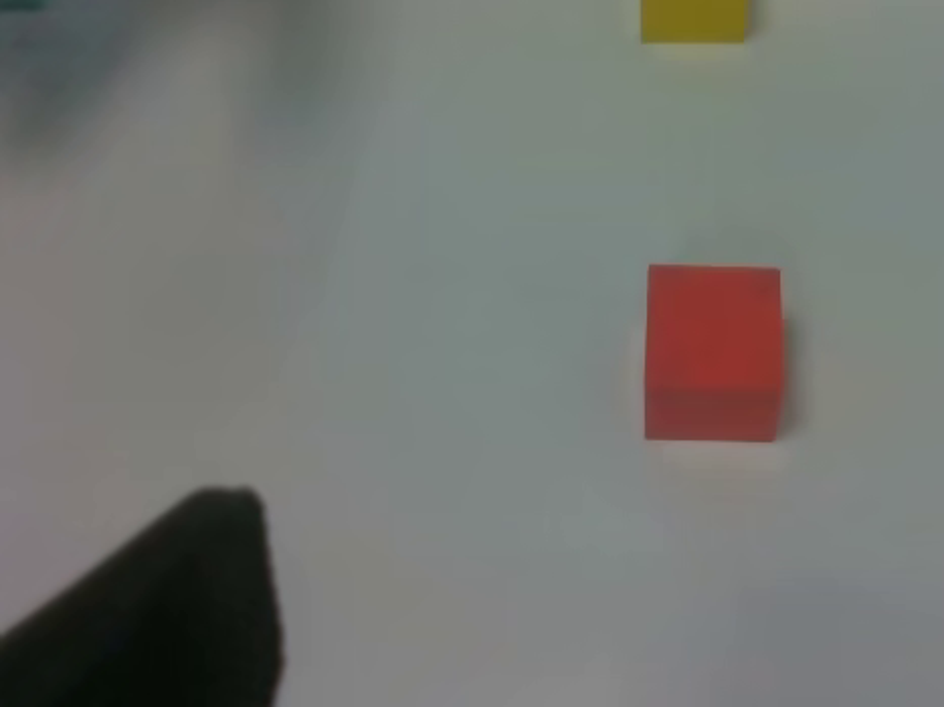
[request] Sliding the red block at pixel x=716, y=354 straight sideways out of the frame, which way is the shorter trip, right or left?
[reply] right
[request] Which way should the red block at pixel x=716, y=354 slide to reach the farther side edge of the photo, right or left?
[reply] left
